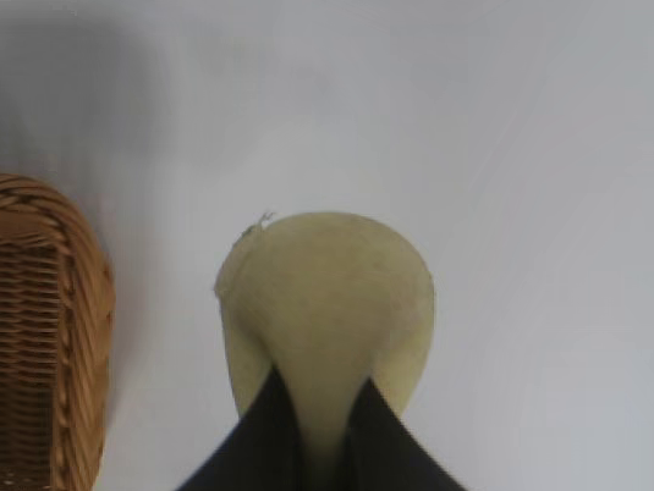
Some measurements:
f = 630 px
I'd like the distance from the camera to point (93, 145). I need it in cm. 35.0 centimeters.
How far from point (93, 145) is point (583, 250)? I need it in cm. 27.1 centimeters.
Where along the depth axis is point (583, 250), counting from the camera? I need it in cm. 32.9 centimeters.
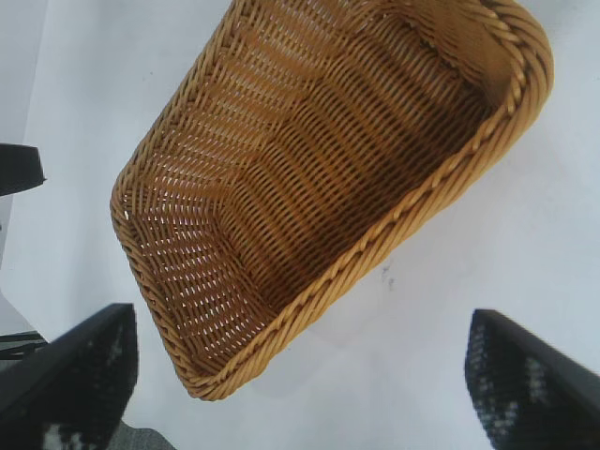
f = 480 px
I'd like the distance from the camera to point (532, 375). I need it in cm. 9.0 centimeters.
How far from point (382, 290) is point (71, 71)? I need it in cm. 47.2 centimeters.
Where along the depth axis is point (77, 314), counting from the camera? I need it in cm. 52.7 centimeters.
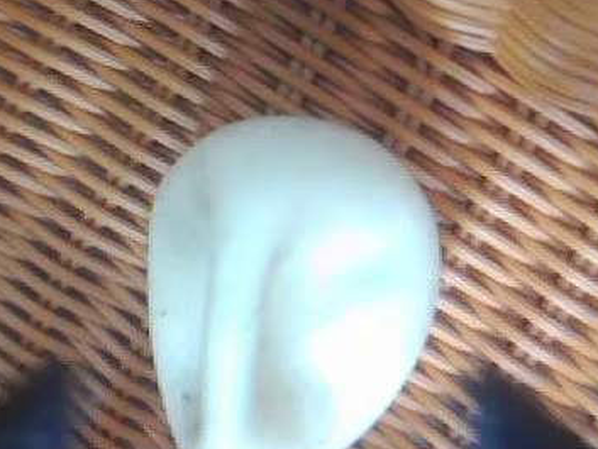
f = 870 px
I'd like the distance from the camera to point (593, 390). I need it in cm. 17.7 centimeters.
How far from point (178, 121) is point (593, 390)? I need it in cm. 9.9 centimeters.
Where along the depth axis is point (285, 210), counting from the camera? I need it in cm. 14.0 centimeters.
